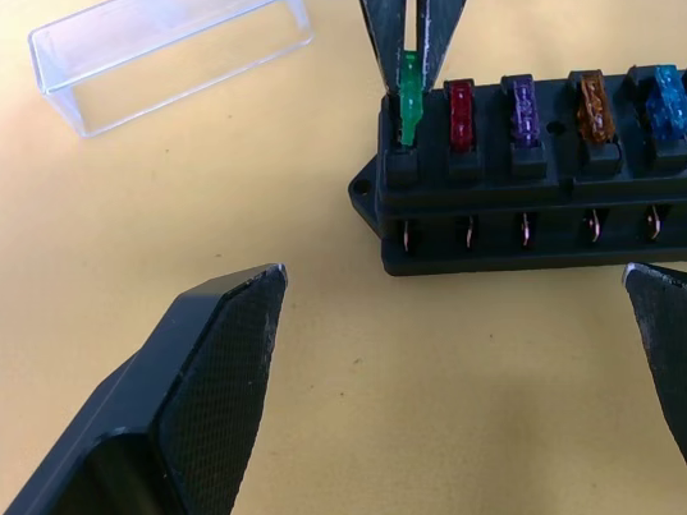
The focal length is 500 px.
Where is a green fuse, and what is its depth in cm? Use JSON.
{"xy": [408, 107], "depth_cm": 12.0}
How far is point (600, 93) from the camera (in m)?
0.124
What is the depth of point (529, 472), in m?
0.112
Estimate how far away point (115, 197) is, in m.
0.163
